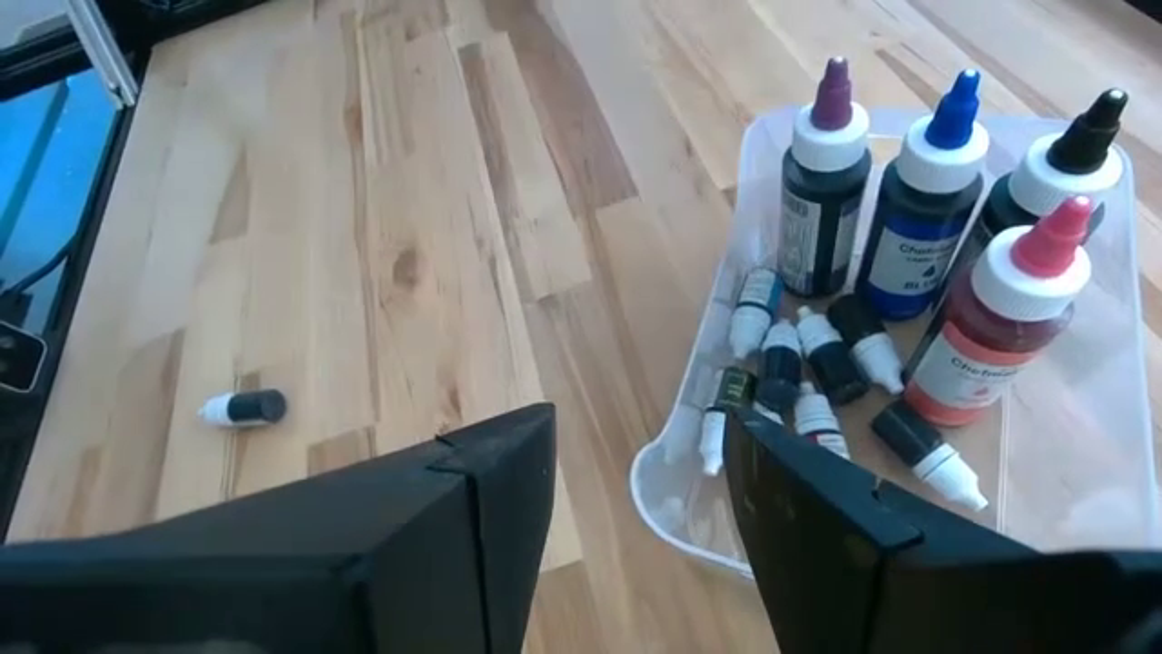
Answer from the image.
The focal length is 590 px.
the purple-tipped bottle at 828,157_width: 1.3 in
